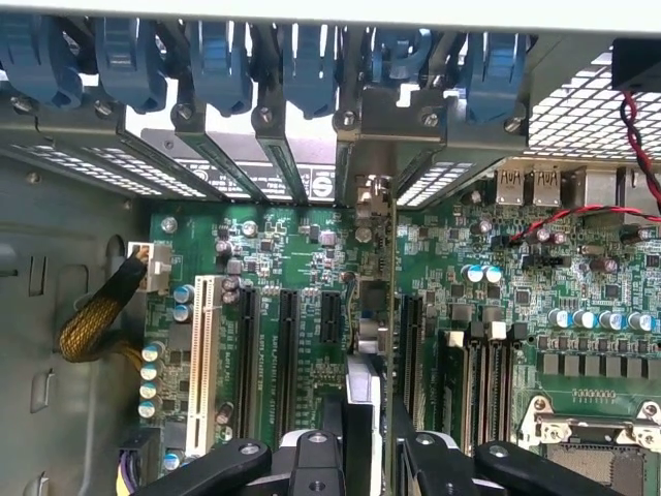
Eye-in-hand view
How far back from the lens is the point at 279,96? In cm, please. 10.1
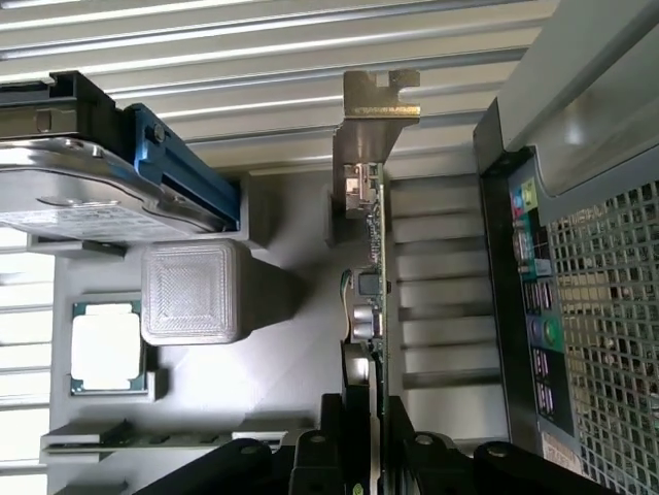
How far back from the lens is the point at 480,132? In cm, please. 23.8
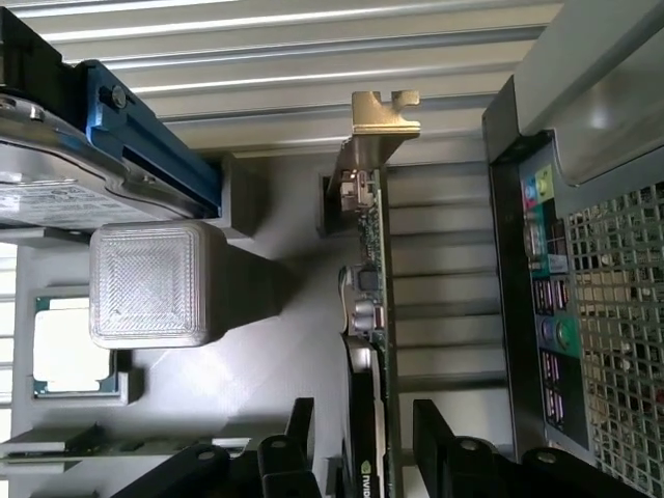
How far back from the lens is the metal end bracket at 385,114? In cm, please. 11.2
